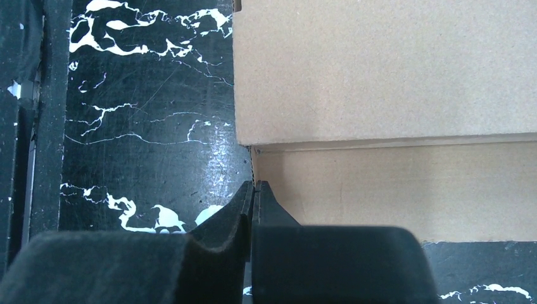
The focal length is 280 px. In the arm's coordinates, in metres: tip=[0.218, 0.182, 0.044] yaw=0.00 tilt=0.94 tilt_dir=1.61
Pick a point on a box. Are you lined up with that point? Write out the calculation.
Box: at (386, 85)
Where the gripper would land if it went straight down: (258, 184)
Error right in the picture ≈ 0.061 m
Error up in the picture ≈ 0.045 m
Picture right, in the arm's axes = (cos(yaw), sin(yaw)) = (cos(0.00), sin(0.00)) = (1.000, 0.000)
Picture up, in the arm's axes = (-sin(yaw), cos(yaw)) = (0.000, 1.000)
Move = error right · picture right + error up · picture up = 0.061 · (1.000, 0.000) + 0.045 · (0.000, 1.000) = (0.061, 0.045) m
Target = tip + move = (0.218, 0.182) + (0.061, 0.045) = (0.279, 0.227) m
Distance to move = √(0.061² + 0.045²) = 0.076 m
Lined up (within 0.02 m)? 0.076 ≥ 0.02, so no
